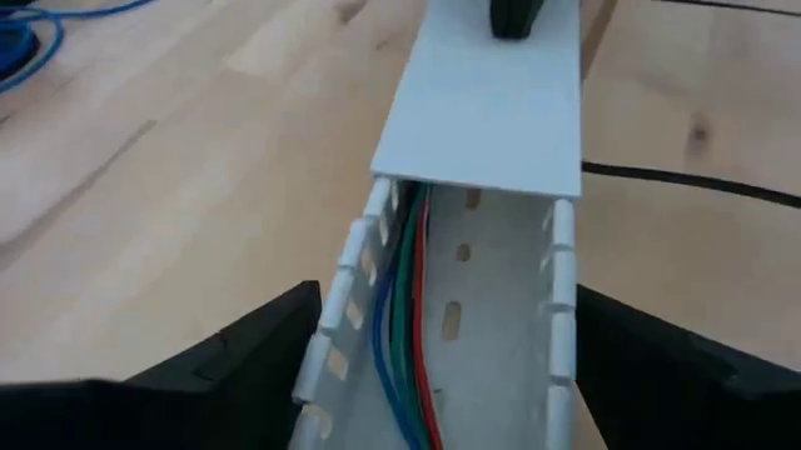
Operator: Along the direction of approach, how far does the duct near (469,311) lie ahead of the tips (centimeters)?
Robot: roughly 1.7 centimetres
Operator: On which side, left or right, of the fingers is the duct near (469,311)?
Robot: right
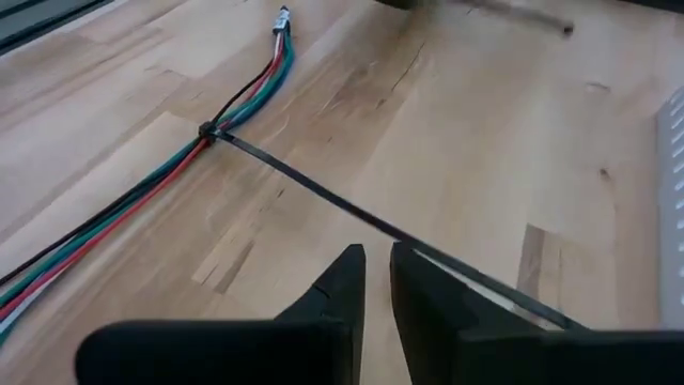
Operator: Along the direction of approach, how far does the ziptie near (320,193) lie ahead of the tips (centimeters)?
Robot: roughly 8.0 centimetres
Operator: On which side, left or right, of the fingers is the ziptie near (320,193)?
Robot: left
